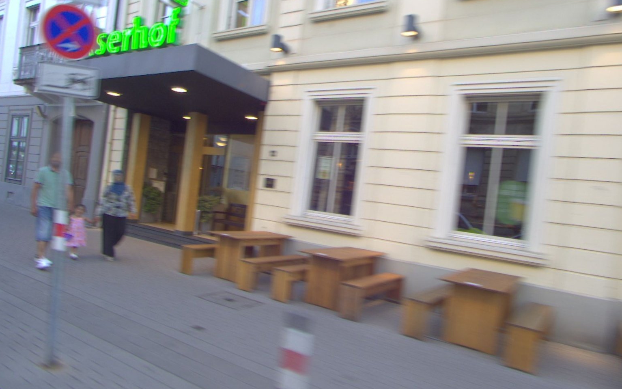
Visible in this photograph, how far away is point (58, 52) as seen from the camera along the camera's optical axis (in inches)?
127

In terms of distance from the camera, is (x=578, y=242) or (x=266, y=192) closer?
(x=578, y=242)

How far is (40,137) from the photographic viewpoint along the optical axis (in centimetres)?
1460

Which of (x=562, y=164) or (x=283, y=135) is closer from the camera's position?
(x=562, y=164)

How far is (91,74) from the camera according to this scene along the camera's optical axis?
10.6 ft

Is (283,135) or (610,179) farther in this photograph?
(283,135)

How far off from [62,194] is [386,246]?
5417 mm

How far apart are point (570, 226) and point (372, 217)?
3.02 meters

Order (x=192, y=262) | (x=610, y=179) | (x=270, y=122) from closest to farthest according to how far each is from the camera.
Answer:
1. (x=610, y=179)
2. (x=192, y=262)
3. (x=270, y=122)

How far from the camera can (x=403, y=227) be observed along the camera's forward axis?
6.58 metres

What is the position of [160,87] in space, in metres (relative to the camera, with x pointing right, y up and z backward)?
(-3.09, 2.11, -8.60)

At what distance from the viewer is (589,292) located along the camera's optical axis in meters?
4.99

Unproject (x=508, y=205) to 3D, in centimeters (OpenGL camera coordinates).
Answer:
(298, -16, -584)

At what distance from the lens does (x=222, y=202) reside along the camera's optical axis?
36.3 feet

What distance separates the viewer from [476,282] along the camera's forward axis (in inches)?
187

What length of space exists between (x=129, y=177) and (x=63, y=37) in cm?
897

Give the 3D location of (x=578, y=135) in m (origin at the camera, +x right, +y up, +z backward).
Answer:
(3.66, 0.77, -5.25)

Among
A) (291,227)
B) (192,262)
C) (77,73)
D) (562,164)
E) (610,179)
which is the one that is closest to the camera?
(77,73)

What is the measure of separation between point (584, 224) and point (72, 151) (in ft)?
48.9

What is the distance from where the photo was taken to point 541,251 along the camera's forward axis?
539 cm

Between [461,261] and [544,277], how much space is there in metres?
1.16

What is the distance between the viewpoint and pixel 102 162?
12.2 metres

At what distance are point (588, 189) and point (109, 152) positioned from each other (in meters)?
11.8
